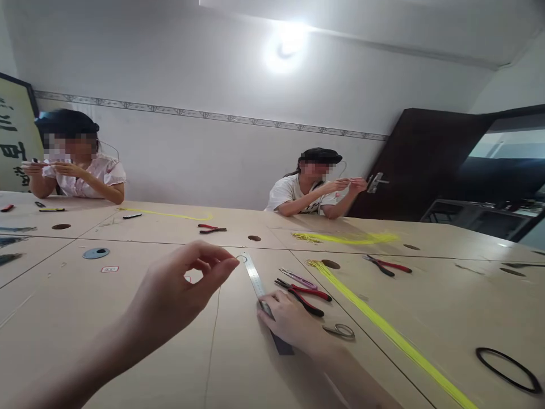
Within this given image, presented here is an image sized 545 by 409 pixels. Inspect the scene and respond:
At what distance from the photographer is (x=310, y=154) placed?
1171 mm

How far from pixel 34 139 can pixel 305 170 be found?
93.75 inches

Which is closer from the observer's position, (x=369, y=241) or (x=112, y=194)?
(x=112, y=194)

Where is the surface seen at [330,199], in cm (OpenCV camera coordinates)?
(35.8, -4.2, 137.6)

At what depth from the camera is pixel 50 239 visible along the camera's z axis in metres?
0.379

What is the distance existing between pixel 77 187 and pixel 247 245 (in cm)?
99.6

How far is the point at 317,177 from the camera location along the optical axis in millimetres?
1231

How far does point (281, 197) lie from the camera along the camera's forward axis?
1203 mm

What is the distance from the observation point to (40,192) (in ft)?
1.906

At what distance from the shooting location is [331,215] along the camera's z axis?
3.957 feet

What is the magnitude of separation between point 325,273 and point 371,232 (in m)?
0.656

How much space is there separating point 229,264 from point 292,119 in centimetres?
225.3

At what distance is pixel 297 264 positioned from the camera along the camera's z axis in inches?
23.83

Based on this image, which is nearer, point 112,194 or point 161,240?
point 161,240

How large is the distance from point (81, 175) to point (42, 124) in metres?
0.305

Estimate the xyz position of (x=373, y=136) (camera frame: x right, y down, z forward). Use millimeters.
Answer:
(1019, -966, 2387)

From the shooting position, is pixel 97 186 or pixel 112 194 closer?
pixel 97 186

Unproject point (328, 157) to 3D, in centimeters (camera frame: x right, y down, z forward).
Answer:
(29.8, -35.6, 119.3)

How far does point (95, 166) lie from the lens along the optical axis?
27.96 inches

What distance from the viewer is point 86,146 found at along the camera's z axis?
628 millimetres

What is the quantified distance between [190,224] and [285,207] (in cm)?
61.4
